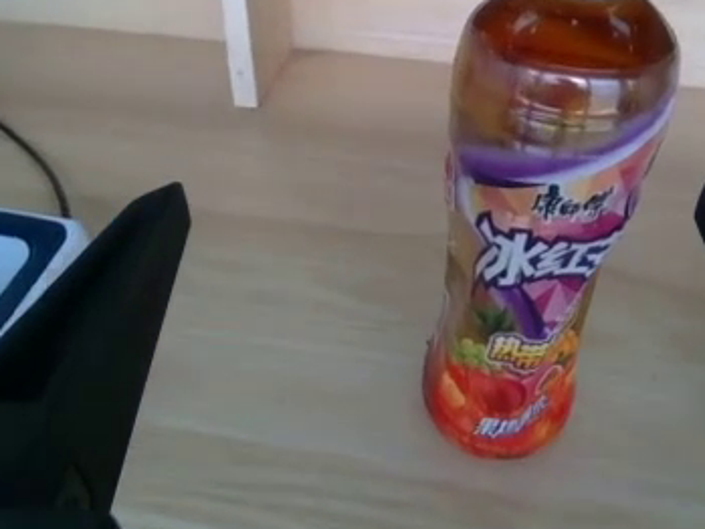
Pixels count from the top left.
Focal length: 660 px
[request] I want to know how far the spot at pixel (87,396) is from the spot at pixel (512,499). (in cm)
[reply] 22.0
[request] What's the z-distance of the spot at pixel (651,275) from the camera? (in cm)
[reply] 35.6
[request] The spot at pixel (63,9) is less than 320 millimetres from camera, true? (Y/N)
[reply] N
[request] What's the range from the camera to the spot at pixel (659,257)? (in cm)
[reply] 36.6
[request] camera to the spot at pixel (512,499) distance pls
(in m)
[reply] 0.267
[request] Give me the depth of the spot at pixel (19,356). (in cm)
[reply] 8.3
